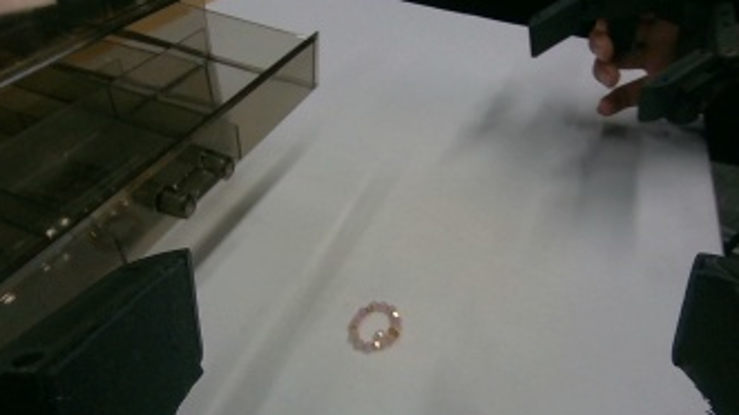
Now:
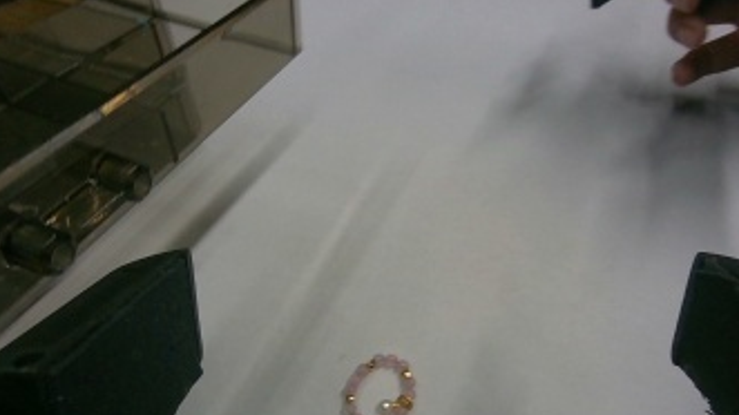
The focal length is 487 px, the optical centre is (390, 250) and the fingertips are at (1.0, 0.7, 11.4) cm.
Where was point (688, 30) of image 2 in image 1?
[606, 74]
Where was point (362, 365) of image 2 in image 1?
[362, 308]
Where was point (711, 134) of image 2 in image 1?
[630, 153]
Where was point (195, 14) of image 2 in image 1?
[235, 57]
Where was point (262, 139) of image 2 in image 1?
[279, 152]
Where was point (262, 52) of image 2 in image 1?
[292, 86]
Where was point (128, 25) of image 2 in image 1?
[189, 66]
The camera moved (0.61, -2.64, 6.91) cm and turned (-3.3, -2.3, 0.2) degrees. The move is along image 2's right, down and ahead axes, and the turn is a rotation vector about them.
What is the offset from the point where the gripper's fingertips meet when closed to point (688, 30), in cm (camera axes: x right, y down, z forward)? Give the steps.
In image 1: (606, 74)
Lens distortion: small
Corrected for the turn = (606, 74) rotated by (3.3, 2.3, -0.2) degrees = (635, 37)
Shift in x = 635 - 688 = -53 px
Pixels from centre = 635 - 390 = 245 px
Depth = (focal length * move right - pixels from centre * move ahead) / shift = (487 * 0.61 - 245 * 6.91) / (-53) = (297.07 - 1692.95) / (-53) = -1395.88 / (-53) = 26.3 cm
Right of the camera ≈ 16.3 cm
Down from the camera ≈ -12.0 cm
Offset = (right, down, depth) - fingertips = (16.3, -12.0, 26.3) - (1.0, 0.7, 11.4) = (15.3, -12.7, 14.9) cm
If I closed now, would that point be between the fingertips? no
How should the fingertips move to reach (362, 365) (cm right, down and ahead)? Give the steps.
In image 1: (362, 308)
Lens distortion: small
Corrected for the turn = (362, 308) rotated by (3.3, 2.3, -0.2) degrees = (382, 280)
Shift in y = 280 - 365 = -85 px
Pixels from centre = 280 - 250 = 30 px
Depth = (focal length * move down - pixels from centre * move ahead) / shift = (487 * (-2.64) - 30 * 6.91) / (-85) = (-1285.68 - 207.3) / (-85) = -1492.98 / (-85) = 17.6 cm
Right of the camera = (x - centre x) * depth / focal length = (362 - 390) * 17.6 / 487 = -1.0 cm
Down from the camera = (y - centre y) * depth / focal length = (365 - 250) * 17.6 / 487 = 4.2 cm
Offset = (right, down, depth) - fingertips = (-1.0, 4.2, 17.6) - (1.0, 0.7, 11.4) = (-2.0, 3.5, 6.2) cm
If I closed now, would that point be between the fingertips? no
